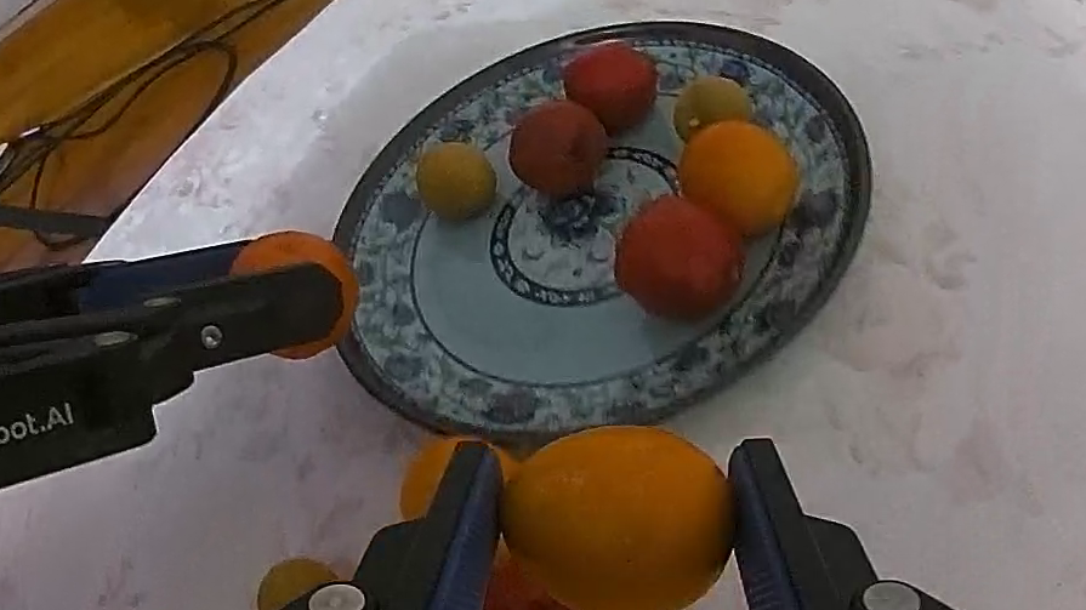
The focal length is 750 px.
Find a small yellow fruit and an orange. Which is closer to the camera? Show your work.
Small yellow fruit: at (451, 174), depth ≈ 24.3 cm
Orange: at (620, 518), depth ≈ 10.4 cm
Compare the depths: 10.4 < 24.3
Closer to the camera: orange
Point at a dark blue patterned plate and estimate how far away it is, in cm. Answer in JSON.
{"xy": [499, 326], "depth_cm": 22.2}
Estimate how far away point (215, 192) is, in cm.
32.8
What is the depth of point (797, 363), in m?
0.194
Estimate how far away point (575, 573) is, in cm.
10.5
